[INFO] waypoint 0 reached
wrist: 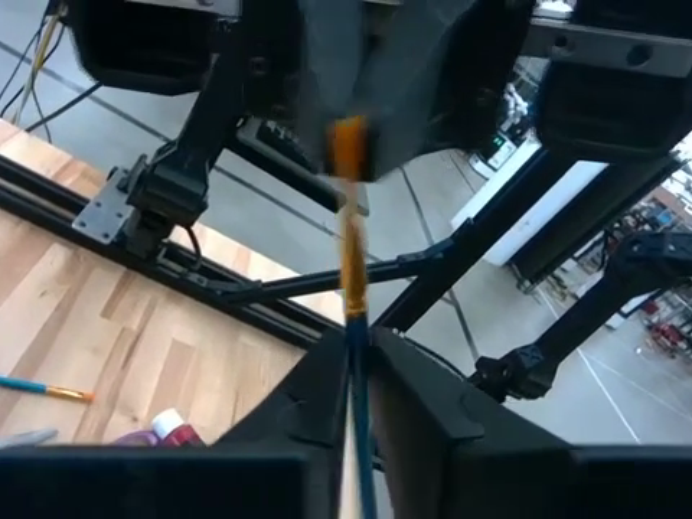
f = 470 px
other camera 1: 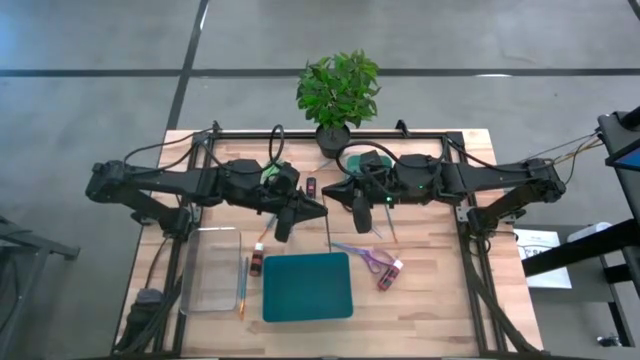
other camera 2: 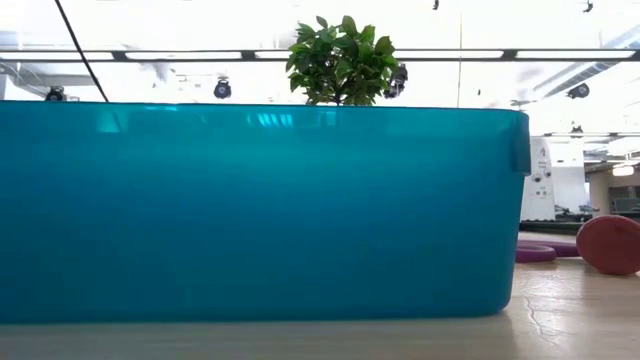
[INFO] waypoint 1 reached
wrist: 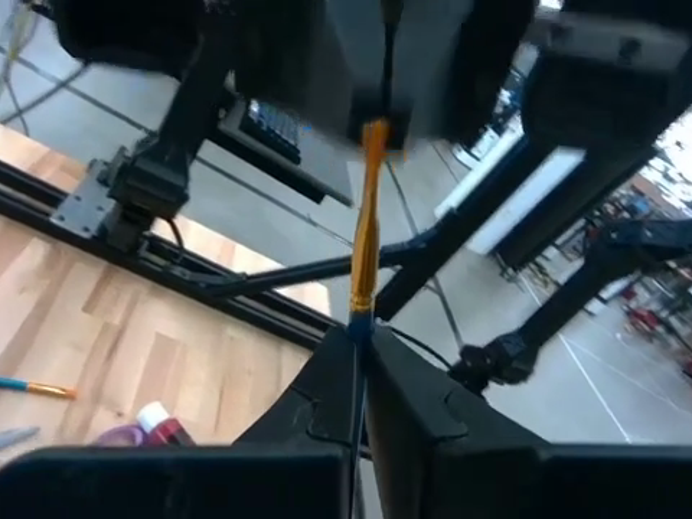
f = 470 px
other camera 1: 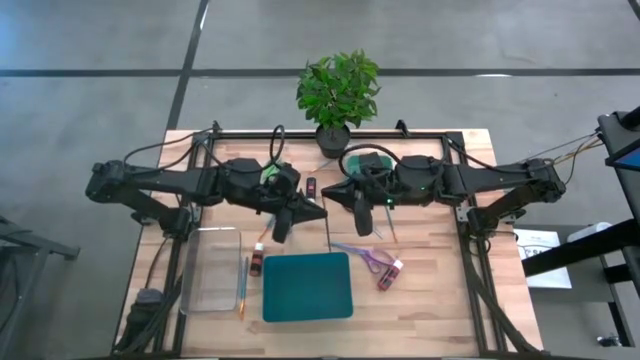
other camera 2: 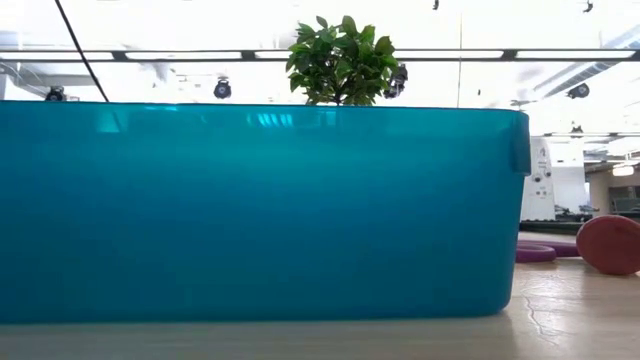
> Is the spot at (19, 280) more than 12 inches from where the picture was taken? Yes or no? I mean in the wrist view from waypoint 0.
yes
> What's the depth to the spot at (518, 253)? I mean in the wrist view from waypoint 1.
169.2 inches
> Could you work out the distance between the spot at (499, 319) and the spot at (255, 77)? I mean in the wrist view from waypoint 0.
146.3 inches
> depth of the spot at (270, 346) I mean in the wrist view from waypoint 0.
25.7 inches
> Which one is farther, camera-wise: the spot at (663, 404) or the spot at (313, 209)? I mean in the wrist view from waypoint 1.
the spot at (663, 404)
